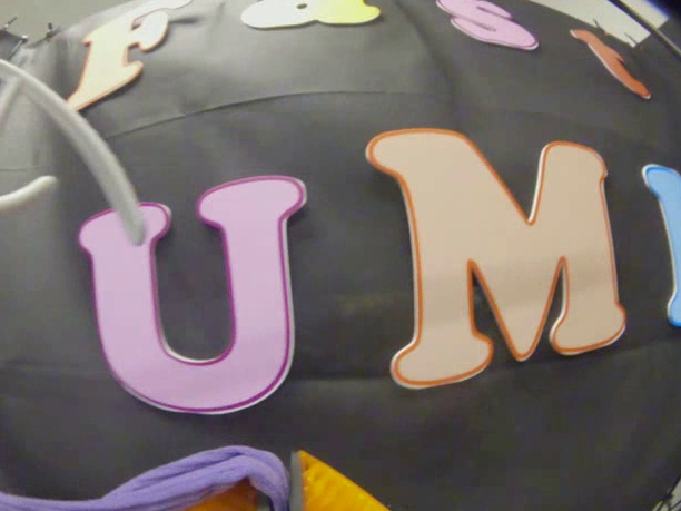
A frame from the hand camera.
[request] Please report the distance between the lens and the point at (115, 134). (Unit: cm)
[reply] 40.4 cm.
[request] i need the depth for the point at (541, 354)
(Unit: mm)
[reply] 353 mm.
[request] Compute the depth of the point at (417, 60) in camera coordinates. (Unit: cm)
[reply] 44.5 cm.
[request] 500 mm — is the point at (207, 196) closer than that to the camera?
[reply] Yes.
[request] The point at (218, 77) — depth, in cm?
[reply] 42.7 cm.
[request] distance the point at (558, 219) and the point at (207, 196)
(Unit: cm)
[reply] 41.3 cm.
